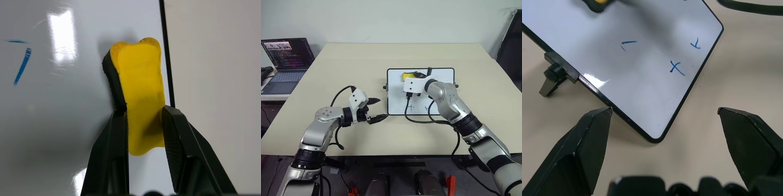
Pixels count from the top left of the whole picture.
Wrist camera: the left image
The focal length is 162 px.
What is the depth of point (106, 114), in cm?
10.3
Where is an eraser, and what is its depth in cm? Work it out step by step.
Pixel: (138, 98)
Edges: (129, 44), (146, 152)
Size in the image = √((146 - 129)² + (152 - 44)²) = 109 px
True size ≈ 6.6 cm
Distance from the camera = focal length × true size / size in the image = 162 × 6.6 / 109 = 9.8 cm
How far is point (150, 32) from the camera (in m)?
0.11
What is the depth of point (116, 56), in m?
0.09
